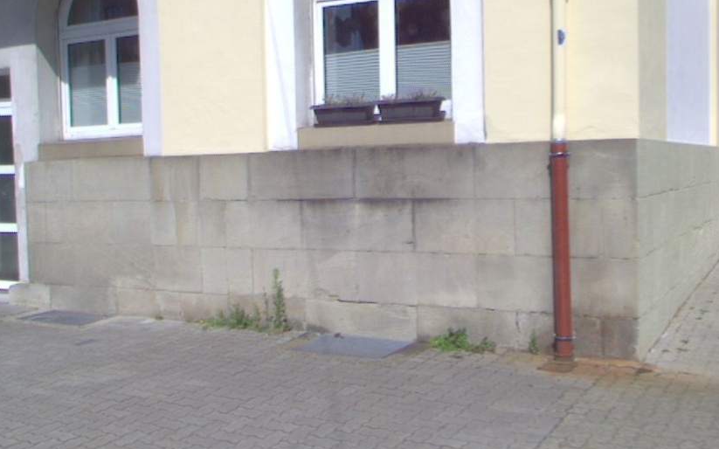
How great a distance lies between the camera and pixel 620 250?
6.12 m

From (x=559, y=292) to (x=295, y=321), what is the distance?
239 centimetres

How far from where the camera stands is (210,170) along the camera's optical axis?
7.87 metres

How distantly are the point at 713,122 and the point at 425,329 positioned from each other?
5432 millimetres

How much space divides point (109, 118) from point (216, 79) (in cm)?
183

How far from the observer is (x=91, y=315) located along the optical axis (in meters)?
8.42

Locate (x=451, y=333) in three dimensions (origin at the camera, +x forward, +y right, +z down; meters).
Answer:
(6.78, 0.73, 0.82)

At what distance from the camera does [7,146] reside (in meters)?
10.5

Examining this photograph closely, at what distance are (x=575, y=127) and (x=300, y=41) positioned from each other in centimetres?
261

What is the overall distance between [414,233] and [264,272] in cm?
152

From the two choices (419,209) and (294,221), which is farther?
(294,221)

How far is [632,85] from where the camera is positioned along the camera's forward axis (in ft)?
20.0

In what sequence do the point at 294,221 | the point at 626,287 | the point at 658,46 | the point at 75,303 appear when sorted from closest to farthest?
the point at 626,287 < the point at 658,46 < the point at 294,221 < the point at 75,303

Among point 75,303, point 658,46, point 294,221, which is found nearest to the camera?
point 658,46

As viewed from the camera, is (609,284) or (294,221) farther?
(294,221)

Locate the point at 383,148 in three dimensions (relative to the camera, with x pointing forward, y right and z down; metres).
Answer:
(6.98, 0.19, -0.60)

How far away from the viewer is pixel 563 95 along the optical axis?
20.4 feet

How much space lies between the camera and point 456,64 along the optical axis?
6.83m

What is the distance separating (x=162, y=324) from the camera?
7.84 metres

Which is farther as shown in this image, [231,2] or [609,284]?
[231,2]

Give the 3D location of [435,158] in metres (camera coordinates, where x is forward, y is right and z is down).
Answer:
(6.79, 0.60, -0.51)

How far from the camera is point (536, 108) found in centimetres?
643

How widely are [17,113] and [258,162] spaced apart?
11.2ft
